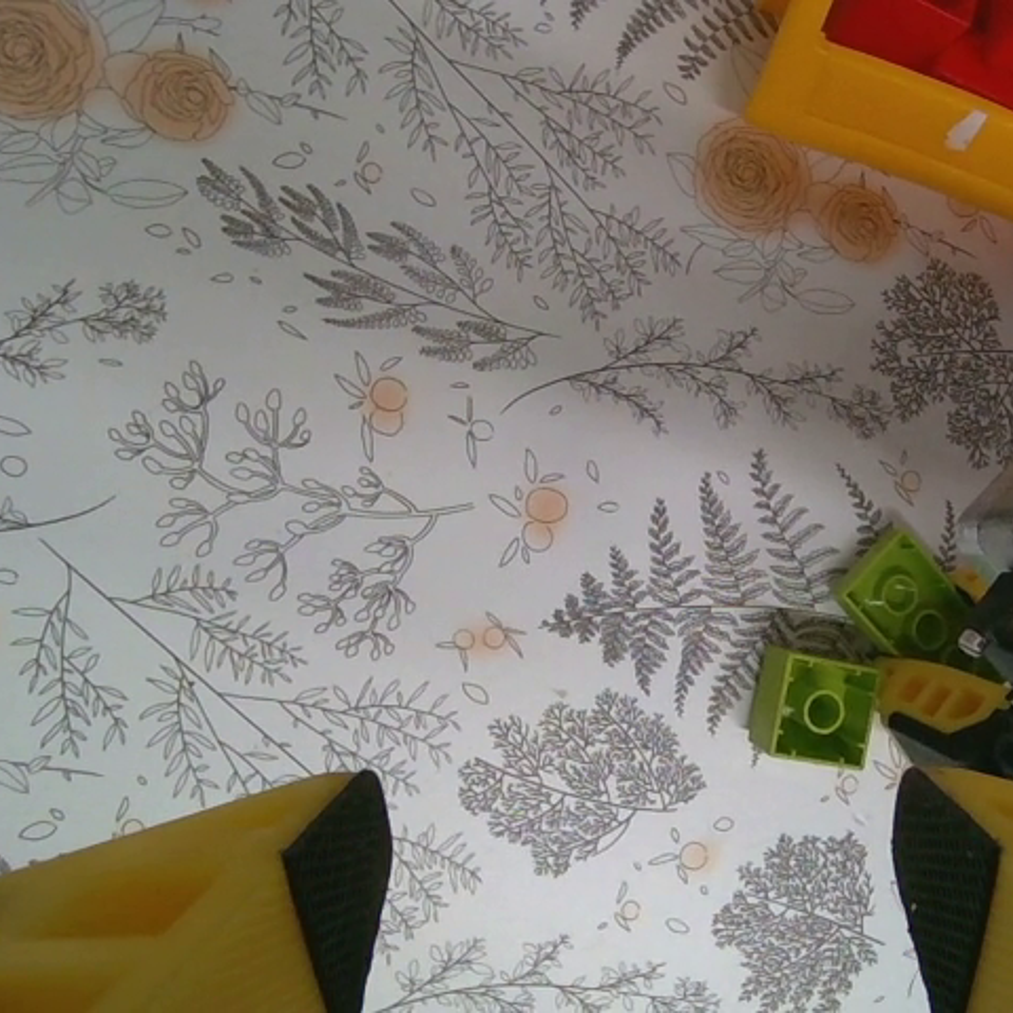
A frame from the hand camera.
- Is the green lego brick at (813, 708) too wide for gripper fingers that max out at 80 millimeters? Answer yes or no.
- no
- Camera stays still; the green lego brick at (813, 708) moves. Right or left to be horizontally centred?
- left
